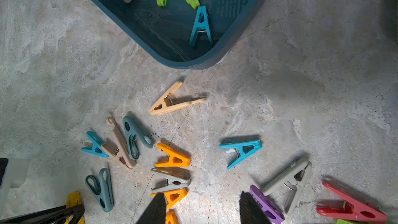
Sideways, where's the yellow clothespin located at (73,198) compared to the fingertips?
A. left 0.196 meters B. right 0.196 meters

A. left 0.196 meters

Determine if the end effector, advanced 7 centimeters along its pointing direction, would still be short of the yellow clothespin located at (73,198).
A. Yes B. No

A. Yes

